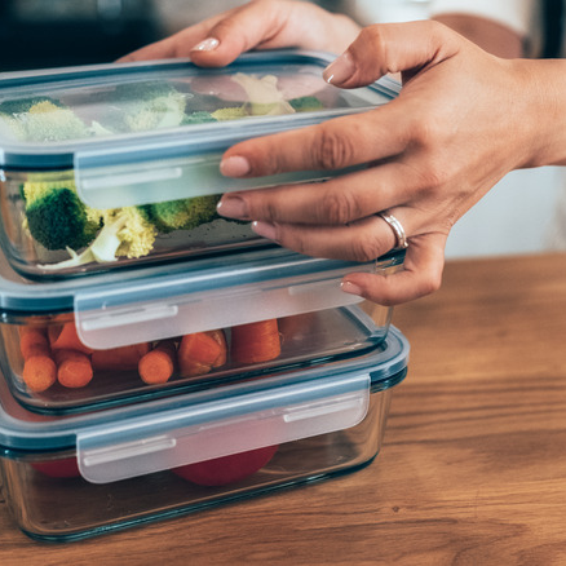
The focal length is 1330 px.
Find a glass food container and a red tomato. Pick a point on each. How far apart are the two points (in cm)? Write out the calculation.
Glass food container: pixel (125, 151), depth ≈ 52.7 cm
Red tomato: pixel (226, 467), depth ≈ 60.4 cm
Difference across the image ≈ 14.1 cm
Depth difference = 60.4 - 52.7 = 7.7 cm
Distance = sqrt(difference across the image^2 + depth difference^2) = sqrt(14.1^2 + 7.7^2) = 16.1 cm
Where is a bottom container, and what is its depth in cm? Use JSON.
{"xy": [169, 438], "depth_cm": 57.9}
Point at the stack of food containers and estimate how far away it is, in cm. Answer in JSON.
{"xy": [146, 296], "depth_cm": 55.3}
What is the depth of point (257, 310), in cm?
57.8
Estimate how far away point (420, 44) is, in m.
0.576
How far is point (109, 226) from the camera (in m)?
0.546
